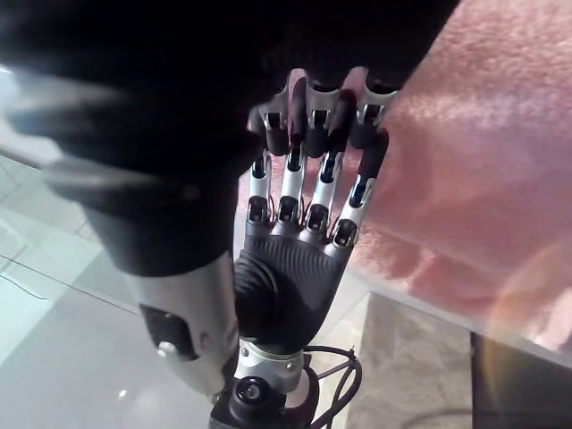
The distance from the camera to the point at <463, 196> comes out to 186 mm.
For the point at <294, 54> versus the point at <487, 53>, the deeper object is the point at <487, 53>.
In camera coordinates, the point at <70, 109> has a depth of 42 mm.
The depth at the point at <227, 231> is 65 mm.
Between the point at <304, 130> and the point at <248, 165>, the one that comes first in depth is the point at <248, 165>.
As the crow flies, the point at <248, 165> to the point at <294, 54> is 27 mm.
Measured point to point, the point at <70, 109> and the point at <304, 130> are 128 mm apart.
